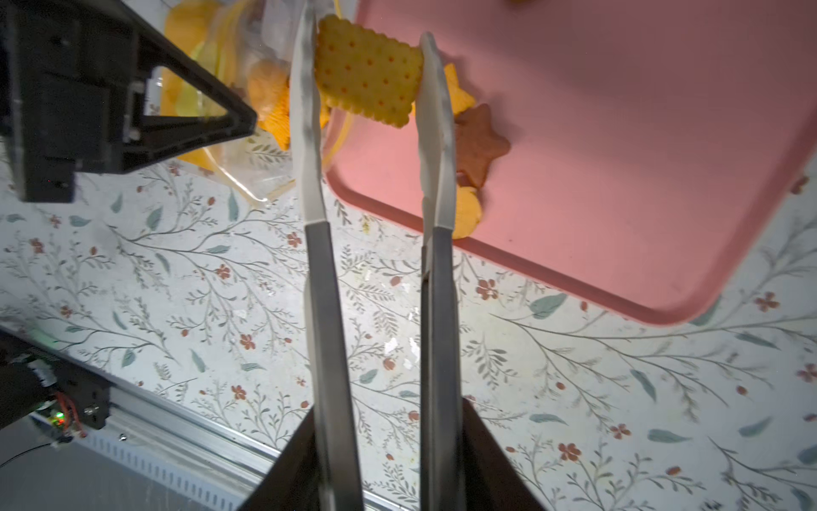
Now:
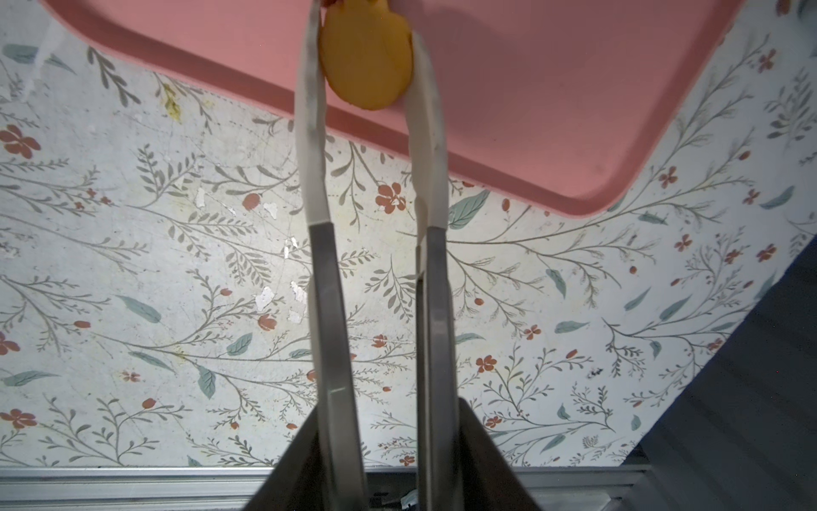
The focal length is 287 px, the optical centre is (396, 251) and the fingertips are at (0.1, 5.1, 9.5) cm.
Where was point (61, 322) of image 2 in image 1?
[279, 336]
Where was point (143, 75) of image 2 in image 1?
[356, 211]
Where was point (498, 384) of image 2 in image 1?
[584, 480]
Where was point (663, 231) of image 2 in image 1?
[775, 355]
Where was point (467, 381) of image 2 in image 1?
[550, 465]
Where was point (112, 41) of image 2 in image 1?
[348, 198]
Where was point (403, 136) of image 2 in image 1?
[497, 250]
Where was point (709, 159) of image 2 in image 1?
out of view
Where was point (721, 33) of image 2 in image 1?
[789, 183]
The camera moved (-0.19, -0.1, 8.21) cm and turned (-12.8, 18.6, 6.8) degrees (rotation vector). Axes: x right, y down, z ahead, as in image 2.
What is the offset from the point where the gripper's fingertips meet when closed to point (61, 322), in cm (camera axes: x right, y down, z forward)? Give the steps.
In image 1: (279, 336)
Lens distortion: small
With the camera's turn undone = (279, 336) rotated by (12.8, -18.6, -6.8) degrees = (169, 301)
Shift in x = 169 - 61 = 108 px
Pixels from centre = 169 - 396 = -227 px
Depth = (focal length * move right - pixels from centre * move ahead) / shift = (287 * (-0.19) - (-227) * 8.21) / 108 = (-54.53 - (-1863.67)) / 108 = 1809.14 / 108 = 16.8 cm
Right of the camera ≈ -19.7 cm
Down from the camera ≈ 3.9 cm
Offset = (right, down, depth) - fingertips = (-19.7, 3.9, 16.8) - (0.1, 5.1, 9.5) = (-19.8, -1.2, 7.3) cm
Would the fingertips close on that exact spot? no
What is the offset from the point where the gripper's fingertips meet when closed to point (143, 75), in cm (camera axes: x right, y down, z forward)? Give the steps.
In image 1: (356, 211)
Lens distortion: small
With the camera's turn undone = (356, 211) rotated by (12.8, -18.6, -6.8) degrees = (237, 145)
Shift in x = 237 - 143 = 94 px
Pixels from centre = 237 - 396 = -159 px
Depth = (focal length * move right - pixels from centre * move ahead) / shift = (287 * (-0.19) - (-159) * 8.21) / 94 = (-54.53 - (-1305.39)) / 94 = 1250.86 / 94 = 13.3 cm
Right of the camera ≈ -11.7 cm
Down from the camera ≈ -7.6 cm
Offset = (right, down, depth) - fingertips = (-11.7, -7.6, 13.3) - (0.1, 5.1, 9.5) = (-11.8, -12.7, 3.8) cm
Would the fingertips close on that exact spot? no
